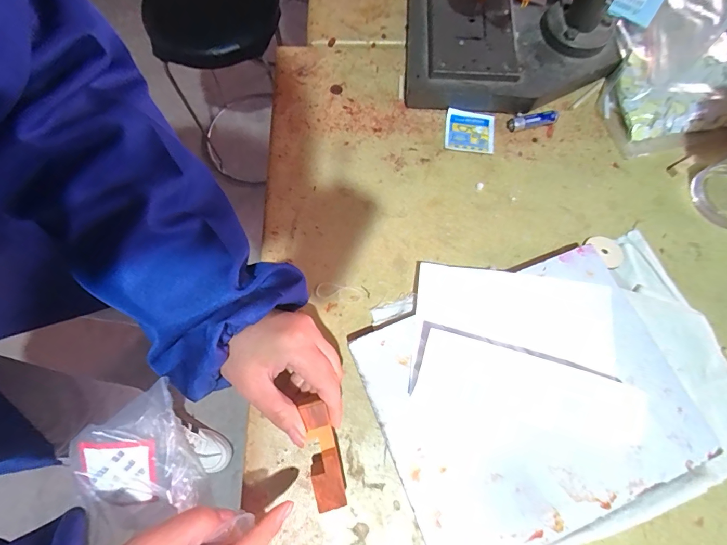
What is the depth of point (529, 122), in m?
0.382
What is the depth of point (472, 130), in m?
0.386
